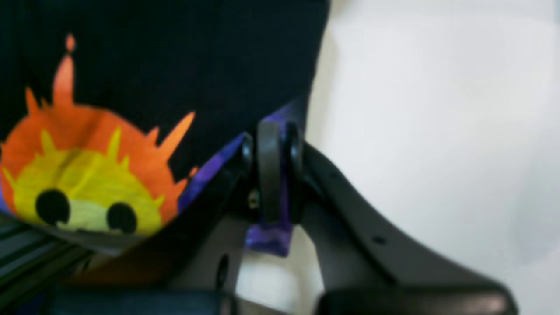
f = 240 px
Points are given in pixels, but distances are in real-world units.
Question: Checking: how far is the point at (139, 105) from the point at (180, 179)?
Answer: Between the point at (139, 105) and the point at (180, 179), the distance is 4.8 centimetres.

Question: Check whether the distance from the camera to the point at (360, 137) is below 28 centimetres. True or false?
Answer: true

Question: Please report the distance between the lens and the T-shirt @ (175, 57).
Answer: The estimated depth of the T-shirt @ (175, 57) from the camera is 13.8 centimetres.

